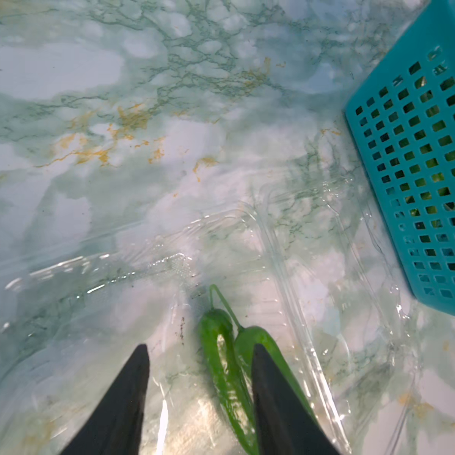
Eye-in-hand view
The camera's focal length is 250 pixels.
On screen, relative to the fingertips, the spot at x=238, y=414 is lower.
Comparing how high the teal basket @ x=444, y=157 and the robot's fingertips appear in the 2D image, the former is higher.
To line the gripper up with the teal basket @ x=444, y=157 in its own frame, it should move 0.173 m to the right and 0.041 m up.
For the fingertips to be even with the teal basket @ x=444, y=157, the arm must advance 0.112 m.
